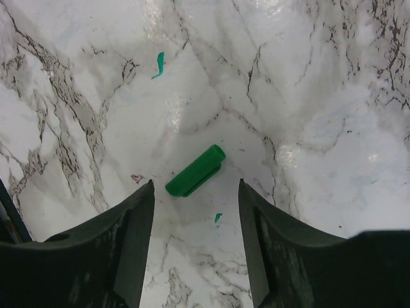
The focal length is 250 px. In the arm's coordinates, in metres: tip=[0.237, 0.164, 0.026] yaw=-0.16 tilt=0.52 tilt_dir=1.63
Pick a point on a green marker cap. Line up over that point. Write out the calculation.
Green marker cap: pixel (195, 170)
Where the gripper would land: (199, 180)
Error right in the picture: about -0.002 m
Error up in the picture: about 0.007 m
Picture right, in the arm's axes = (cos(yaw), sin(yaw)) = (cos(-0.16), sin(-0.16)) = (0.987, -0.159)
Picture up, in the arm's axes = (-sin(yaw), cos(yaw)) = (0.159, 0.987)
Move = error right * picture right + error up * picture up = -0.002 * (0.987, -0.159) + 0.007 * (0.159, 0.987) = (-0.001, 0.007) m
Goal = tip + move = (0.237, 0.164) + (-0.001, 0.007) = (0.236, 0.171) m
Distance to move = sqrt((-0.001)^2 + 0.007^2) = 0.007 m
Lined up to begin with (within 0.02 m)? 0.007 < 0.02, so yes
